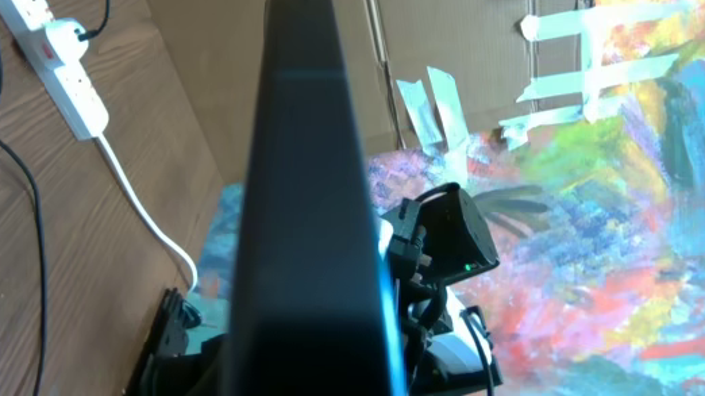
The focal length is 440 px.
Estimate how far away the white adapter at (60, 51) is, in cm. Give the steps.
Physical size: about 6.4 cm
Edges: (34, 68), (79, 40)
Size in pixels = sqrt((79 - 34)^2 + (68 - 40)^2) = 53 px
Depth = focal length * physical size / size in pixels = 440 * 6.4 / 53 = 53.1 cm
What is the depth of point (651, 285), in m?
1.261
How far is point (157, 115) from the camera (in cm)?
82.6
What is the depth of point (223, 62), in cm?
95.2
